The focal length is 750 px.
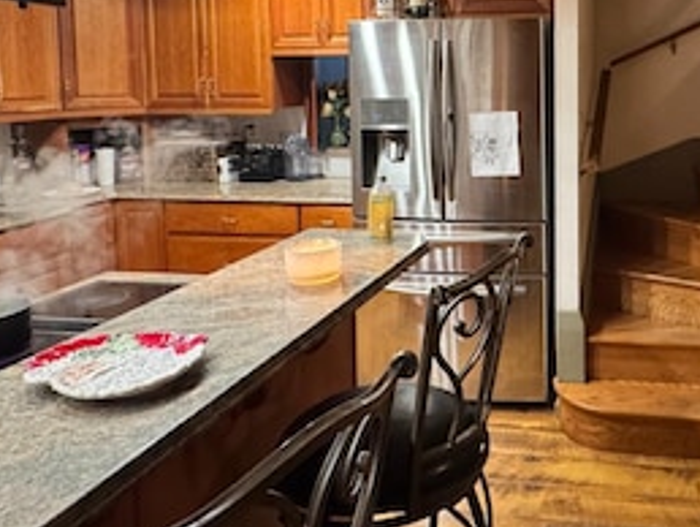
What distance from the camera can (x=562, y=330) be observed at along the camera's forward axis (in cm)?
332

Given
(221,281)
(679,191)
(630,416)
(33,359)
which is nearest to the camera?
(33,359)

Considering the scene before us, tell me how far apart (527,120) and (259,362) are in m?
2.04

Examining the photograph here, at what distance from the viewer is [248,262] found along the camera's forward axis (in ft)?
7.28

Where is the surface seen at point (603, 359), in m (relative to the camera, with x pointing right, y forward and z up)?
(1.13, 3.31, -0.43)

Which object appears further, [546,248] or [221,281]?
[546,248]

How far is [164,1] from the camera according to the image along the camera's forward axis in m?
4.39

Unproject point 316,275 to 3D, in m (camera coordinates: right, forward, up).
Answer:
(-0.06, 1.97, -0.02)

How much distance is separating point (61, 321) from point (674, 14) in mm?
3422

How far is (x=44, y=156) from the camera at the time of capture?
467 centimetres

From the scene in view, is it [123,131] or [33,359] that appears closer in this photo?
[33,359]

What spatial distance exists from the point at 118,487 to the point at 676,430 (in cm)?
239

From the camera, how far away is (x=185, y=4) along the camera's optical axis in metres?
4.34

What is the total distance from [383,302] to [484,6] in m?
1.46

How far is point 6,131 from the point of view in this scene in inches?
181

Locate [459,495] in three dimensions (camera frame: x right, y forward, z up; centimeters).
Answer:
(26, 177, -50)

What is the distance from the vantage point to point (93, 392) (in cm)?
139

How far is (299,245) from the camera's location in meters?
2.03

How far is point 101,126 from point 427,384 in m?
3.76

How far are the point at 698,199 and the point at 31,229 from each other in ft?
11.1

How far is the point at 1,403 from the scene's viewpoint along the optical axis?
4.78ft

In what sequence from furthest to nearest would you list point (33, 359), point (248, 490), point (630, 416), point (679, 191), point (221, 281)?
point (679, 191), point (630, 416), point (221, 281), point (33, 359), point (248, 490)

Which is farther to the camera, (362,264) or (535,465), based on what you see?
(535,465)
